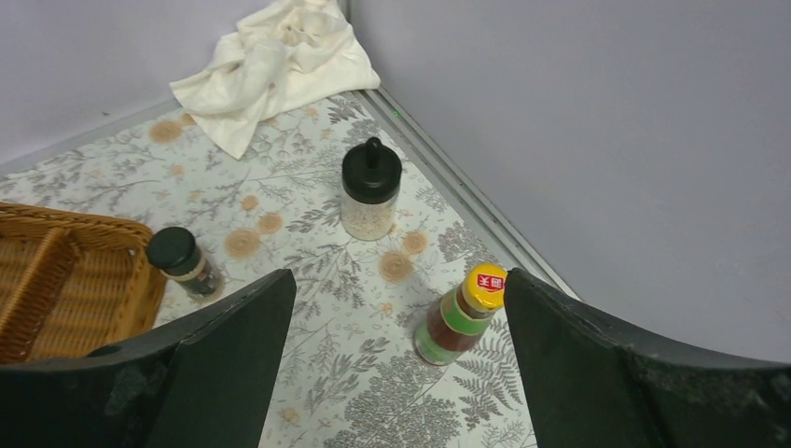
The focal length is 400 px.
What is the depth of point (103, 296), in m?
0.42
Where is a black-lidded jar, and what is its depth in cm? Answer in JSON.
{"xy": [176, 256], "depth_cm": 35.0}
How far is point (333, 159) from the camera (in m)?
0.54
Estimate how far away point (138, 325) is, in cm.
37.8
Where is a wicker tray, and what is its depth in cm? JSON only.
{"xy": [80, 282], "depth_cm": 42.4}
